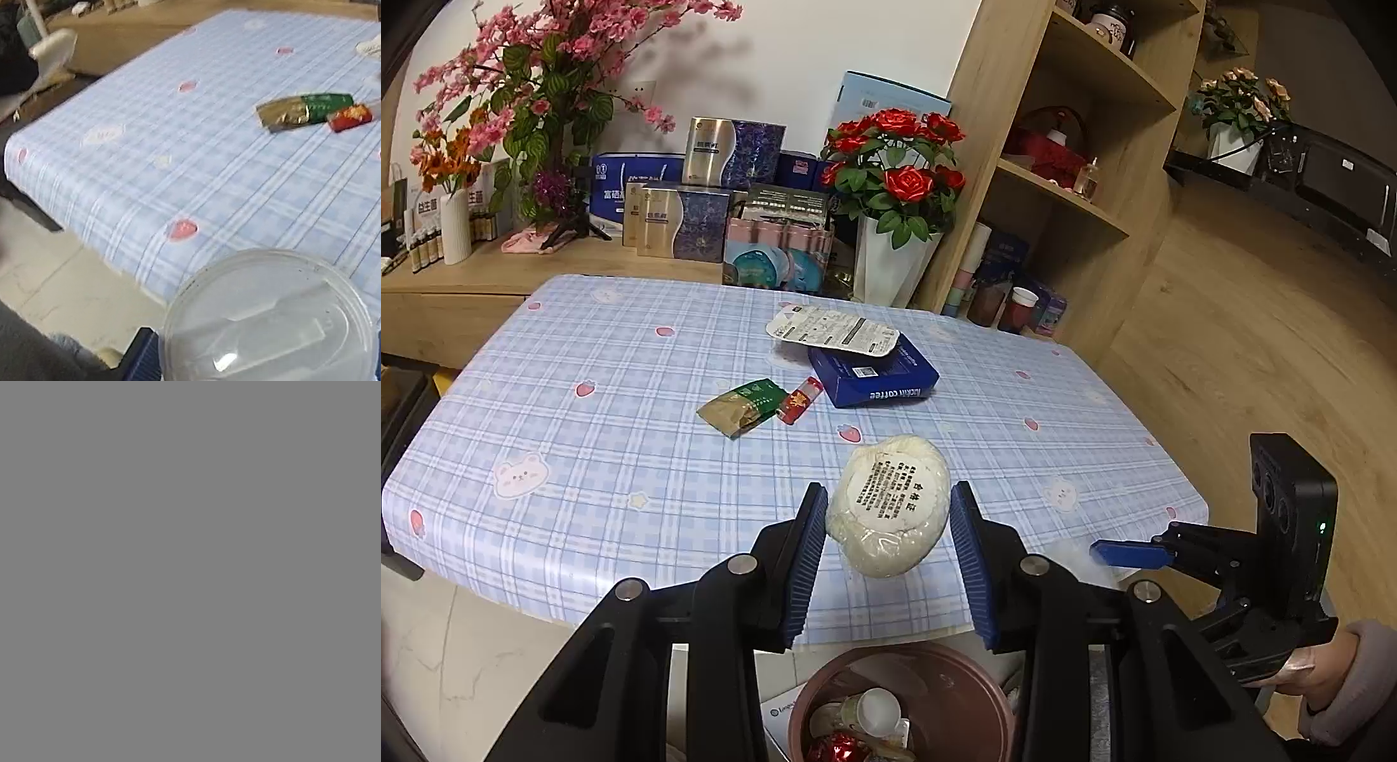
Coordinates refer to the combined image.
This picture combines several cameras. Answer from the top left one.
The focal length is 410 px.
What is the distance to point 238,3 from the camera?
1.000m

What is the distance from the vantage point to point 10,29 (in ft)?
5.576

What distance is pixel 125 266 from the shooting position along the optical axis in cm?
37.0

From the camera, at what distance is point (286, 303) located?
125 millimetres

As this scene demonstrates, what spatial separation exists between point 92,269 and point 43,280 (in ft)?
0.550

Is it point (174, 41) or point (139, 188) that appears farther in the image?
point (174, 41)

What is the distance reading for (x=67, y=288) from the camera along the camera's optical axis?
104.6cm

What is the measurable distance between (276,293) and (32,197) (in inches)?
19.58

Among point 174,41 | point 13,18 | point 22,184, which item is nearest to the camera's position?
point 22,184

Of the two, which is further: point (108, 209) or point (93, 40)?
point (93, 40)

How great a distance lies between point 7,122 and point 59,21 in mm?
578

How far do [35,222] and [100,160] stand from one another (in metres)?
0.951

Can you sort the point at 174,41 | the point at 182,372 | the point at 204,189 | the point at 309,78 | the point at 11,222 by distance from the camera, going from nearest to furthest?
the point at 182,372, the point at 204,189, the point at 309,78, the point at 174,41, the point at 11,222

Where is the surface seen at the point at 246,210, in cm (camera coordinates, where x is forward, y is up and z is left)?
(35.2, -1.7, -4.9)

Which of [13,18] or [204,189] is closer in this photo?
[204,189]

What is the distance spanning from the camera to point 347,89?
0.463 metres

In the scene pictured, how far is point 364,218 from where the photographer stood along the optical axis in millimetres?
304

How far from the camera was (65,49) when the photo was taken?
0.544 feet

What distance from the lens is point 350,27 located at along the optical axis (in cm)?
61.7

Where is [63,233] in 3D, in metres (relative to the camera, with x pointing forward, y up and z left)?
(1.235, -0.125, 0.405)

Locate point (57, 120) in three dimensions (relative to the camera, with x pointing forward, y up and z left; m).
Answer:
(0.637, 0.116, 0.221)

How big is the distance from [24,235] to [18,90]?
1255 mm

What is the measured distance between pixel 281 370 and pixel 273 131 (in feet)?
1.142
